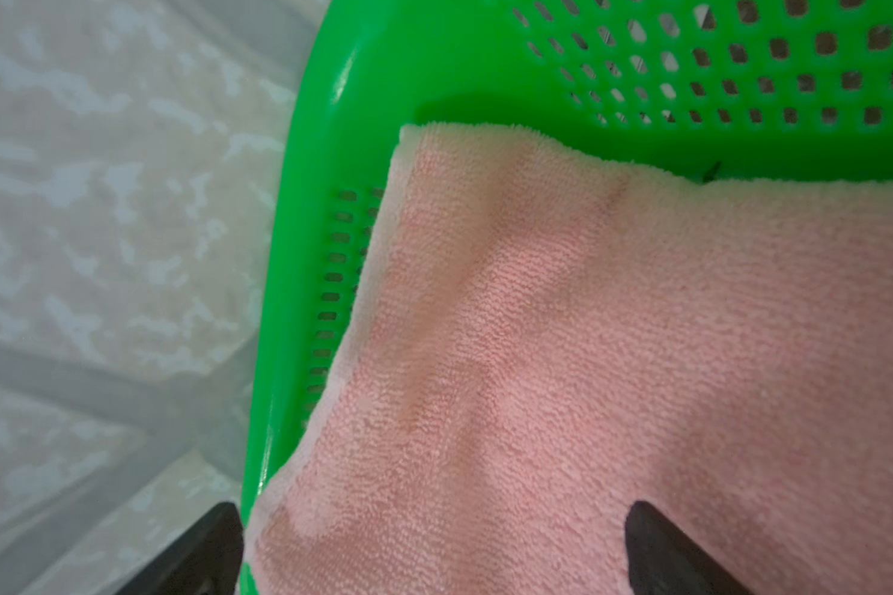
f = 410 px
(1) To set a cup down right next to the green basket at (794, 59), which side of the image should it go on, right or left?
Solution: right
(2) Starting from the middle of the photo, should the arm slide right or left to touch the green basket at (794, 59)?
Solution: right
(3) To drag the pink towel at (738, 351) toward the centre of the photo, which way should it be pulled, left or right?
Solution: left
